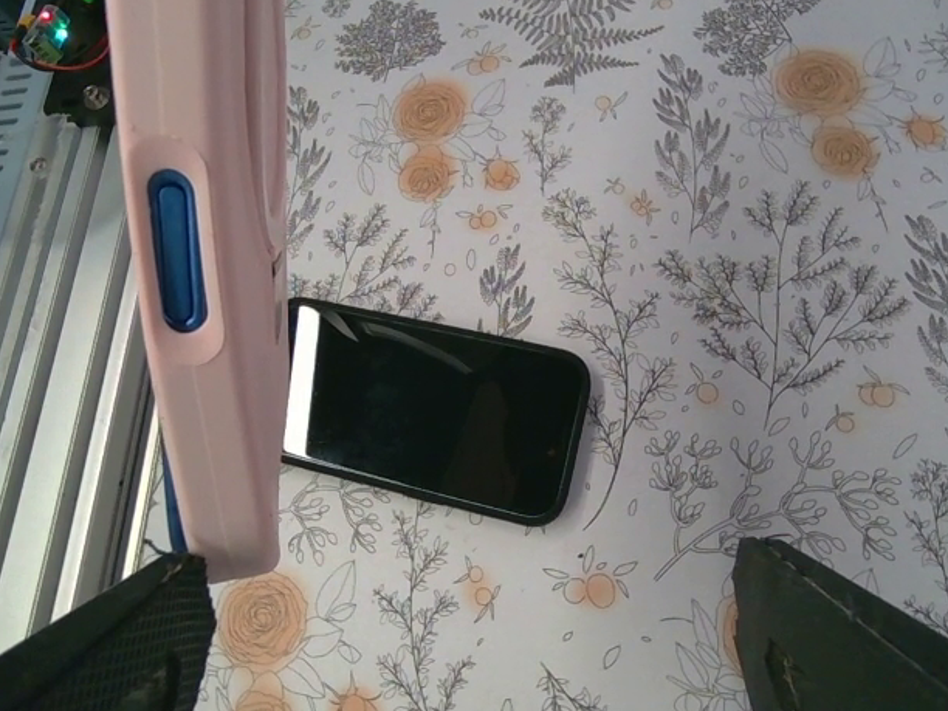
Operator: Is the pink case seen at x=194, y=20 supposed to come closer to the camera or go farther from the camera to get to the phone seen at x=436, y=408? Answer in JSON.
Robot: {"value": "farther"}
Operator: Would a leftward move of the gripper carry it toward the pink case seen at x=194, y=20? Answer in JSON.
Robot: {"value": true}
Operator: What's the sideways direction that gets the gripper in line with the phone seen at x=436, y=408? Answer in JSON.
Robot: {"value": "left"}
Operator: Toward the pink case seen at x=194, y=20 in the image: is the phone seen at x=436, y=408 moved up or down? Answer in JSON.
Robot: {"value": "up"}
